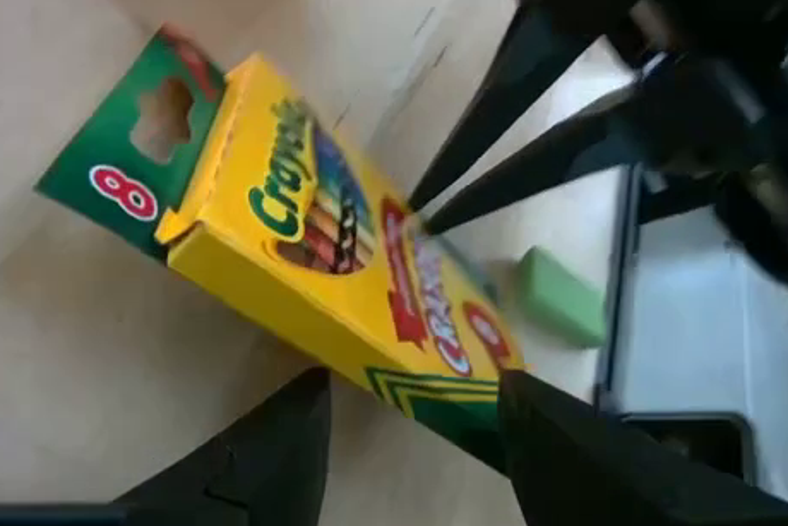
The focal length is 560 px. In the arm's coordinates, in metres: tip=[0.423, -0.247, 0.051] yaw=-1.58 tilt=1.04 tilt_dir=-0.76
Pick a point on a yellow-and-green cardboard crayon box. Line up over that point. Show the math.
Yellow-and-green cardboard crayon box: pixel (285, 227)
Spot straight below the gripper: (415, 390)
Error right in the image ≈ -0.033 m
Error up in the image ≈ 0.025 m
Image right, in the arm's axes = (cos(yaw), sin(yaw)) = (cos(-1.58), sin(-1.58)) = (-0.009, -1.000)
Image up, in the arm's axes = (-sin(yaw), cos(yaw)) = (1.000, -0.009)
Move = error right × image right + error up × image up = -0.033 × (-0.009, -1.000) + 0.025 × (1.000, -0.009) = (0.025, 0.033) m
New position = tip + move = (0.423, -0.247) + (0.025, 0.033) = (0.448, -0.214) m
Length of the move = √(0.025² + 0.033²) = 0.041 m
Lined up before moving (within 0.02 m)? 0.041 ≥ 0.02, so no
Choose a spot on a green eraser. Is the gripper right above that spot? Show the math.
Green eraser: pixel (559, 298)
Spot straight below the gripper: (415, 390)
Error right in the image ≈ 0.099 m
Error up in the image ≈ 0.046 m
Image right, in the arm's axes = (cos(yaw), sin(yaw)) = (cos(-1.58), sin(-1.58)) = (-0.009, -1.000)
Image up, in the arm's axes = (-sin(yaw), cos(yaw)) = (1.000, -0.009)
Move = error right × image right + error up × image up = 0.099 × (-0.009, -1.000) + 0.046 × (1.000, -0.009) = (0.045, -0.099) m
New position = tip + move = (0.423, -0.247) + (0.045, -0.099) = (0.468, -0.346) m
Length of the move = √(0.045² + (-0.099)²) = 0.109 m
Lined up (within 0.02 m)? 0.109 ≥ 0.02, so no
